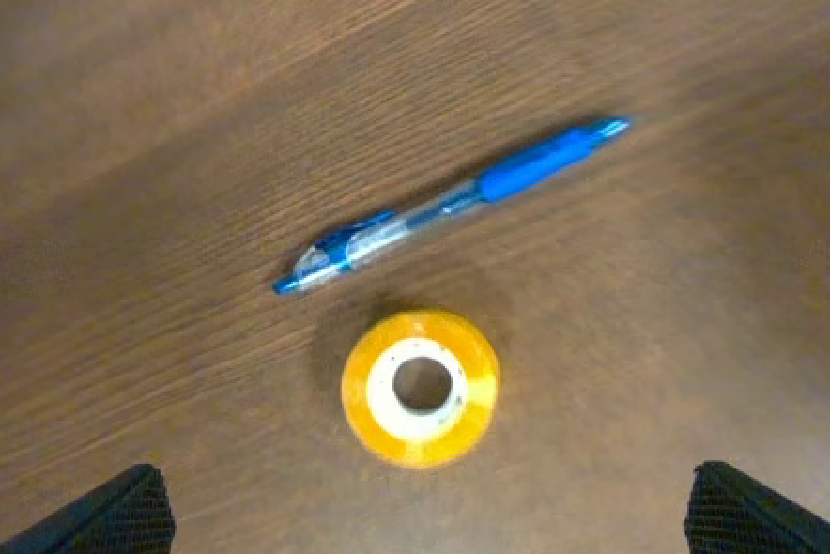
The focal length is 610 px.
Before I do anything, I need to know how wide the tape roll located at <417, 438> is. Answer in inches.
2 in

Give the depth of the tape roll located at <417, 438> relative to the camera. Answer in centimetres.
22 cm

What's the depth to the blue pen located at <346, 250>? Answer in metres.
0.23 m

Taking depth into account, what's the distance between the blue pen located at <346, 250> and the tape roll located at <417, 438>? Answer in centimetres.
7 cm

